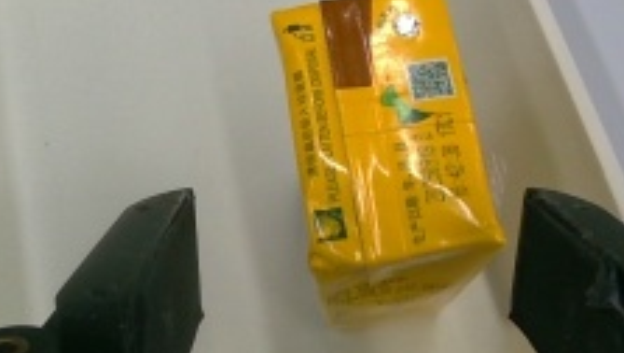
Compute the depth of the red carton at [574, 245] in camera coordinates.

I can't answer that: there isn't a red carton in the photo.

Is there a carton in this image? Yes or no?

yes

